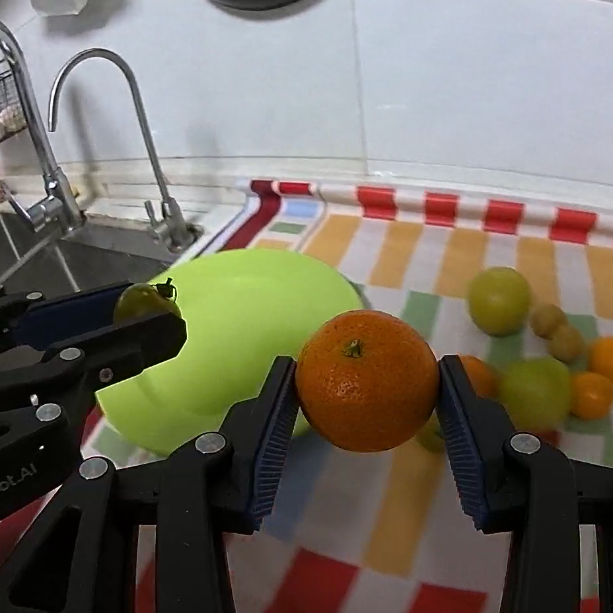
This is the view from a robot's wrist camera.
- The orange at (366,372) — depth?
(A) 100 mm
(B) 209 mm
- (A)
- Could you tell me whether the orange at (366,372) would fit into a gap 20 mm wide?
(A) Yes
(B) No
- (B)
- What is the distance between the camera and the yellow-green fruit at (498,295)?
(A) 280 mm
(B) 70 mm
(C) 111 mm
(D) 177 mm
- (A)
